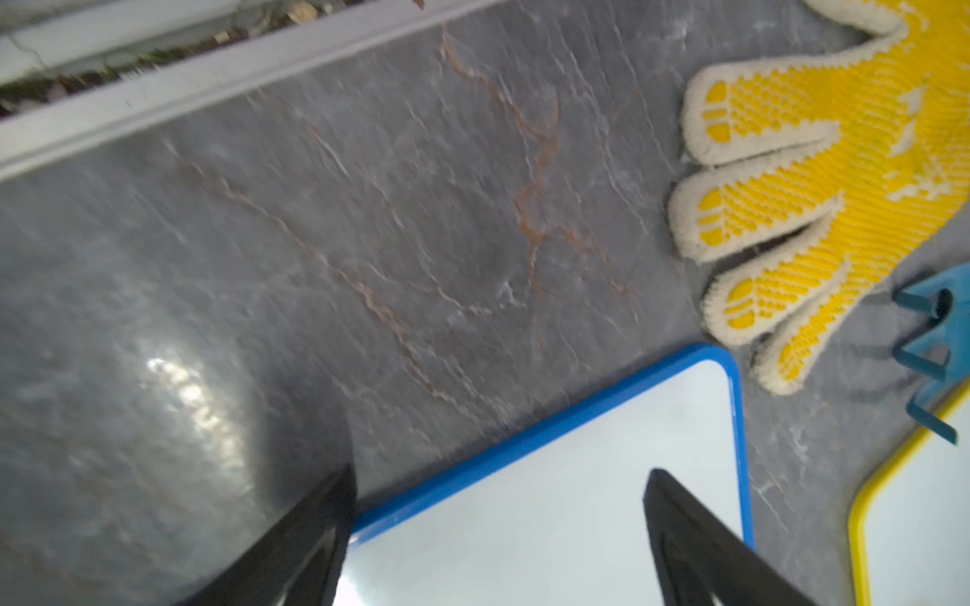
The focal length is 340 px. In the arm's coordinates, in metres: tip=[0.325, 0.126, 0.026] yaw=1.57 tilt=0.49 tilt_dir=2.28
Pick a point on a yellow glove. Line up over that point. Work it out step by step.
Yellow glove: pixel (860, 116)
Where the gripper would land: (472, 460)
Error right in the image: about 0.169 m
Error up in the image: about 0.113 m
Image right, in the arm's axes = (cos(yaw), sin(yaw)) = (cos(1.57), sin(1.57)) = (0.001, 1.000)
Image up, in the arm's axes = (-sin(yaw), cos(yaw)) = (-1.000, 0.001)
Move = error right * image right + error up * image up = 0.169 * (0.001, 1.000) + 0.113 * (-1.000, 0.001) = (-0.113, 0.169) m
Goal = tip + move = (0.325, 0.126) + (-0.113, 0.169) = (0.212, 0.295) m
Length of the move = sqrt((-0.113)^2 + 0.169^2) = 0.203 m
Lined up before moving (within 0.02 m)? 0.203 >= 0.02, so no
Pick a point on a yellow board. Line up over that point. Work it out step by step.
Yellow board: pixel (887, 472)
Where the gripper would land: (472, 460)
Error right in the image: about 0.258 m
Error up in the image: about -0.064 m
Image right, in the arm's axes = (cos(yaw), sin(yaw)) = (cos(1.57), sin(1.57)) = (0.001, 1.000)
Image up, in the arm's axes = (-sin(yaw), cos(yaw)) = (-1.000, 0.001)
Move = error right * image right + error up * image up = 0.258 * (0.001, 1.000) + (-0.064) * (-1.000, 0.001) = (0.064, 0.258) m
Goal = tip + move = (0.325, 0.126) + (0.064, 0.258) = (0.389, 0.384) m
Length of the move = sqrt(0.064^2 + 0.258^2) = 0.266 m
Lined up before moving (within 0.02 m)? 0.266 >= 0.02, so no
